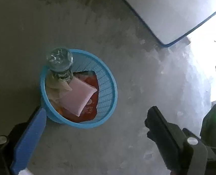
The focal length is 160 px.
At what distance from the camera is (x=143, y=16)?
117.7 centimetres

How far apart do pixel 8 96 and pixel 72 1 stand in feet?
2.23

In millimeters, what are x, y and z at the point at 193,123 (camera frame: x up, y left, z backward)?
(-322, -743, -1186)

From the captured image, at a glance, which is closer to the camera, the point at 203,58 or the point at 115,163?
the point at 115,163

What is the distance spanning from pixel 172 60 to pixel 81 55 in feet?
3.35

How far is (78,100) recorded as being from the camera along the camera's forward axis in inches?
17.16

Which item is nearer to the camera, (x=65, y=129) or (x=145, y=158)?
(x=65, y=129)

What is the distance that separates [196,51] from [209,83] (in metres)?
0.45

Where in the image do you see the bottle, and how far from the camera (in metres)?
(60, 61), 0.398 metres

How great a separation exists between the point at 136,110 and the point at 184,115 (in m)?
0.55

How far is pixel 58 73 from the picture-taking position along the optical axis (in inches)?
16.12

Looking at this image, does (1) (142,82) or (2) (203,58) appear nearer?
(1) (142,82)

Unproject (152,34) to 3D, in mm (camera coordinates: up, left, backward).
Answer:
(440, -383, -1227)

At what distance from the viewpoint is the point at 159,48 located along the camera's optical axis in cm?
120.5

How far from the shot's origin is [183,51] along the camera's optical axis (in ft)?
4.87

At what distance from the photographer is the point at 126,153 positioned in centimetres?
71.2

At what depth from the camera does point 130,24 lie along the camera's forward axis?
108.9 centimetres

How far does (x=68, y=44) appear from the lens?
2.381 ft
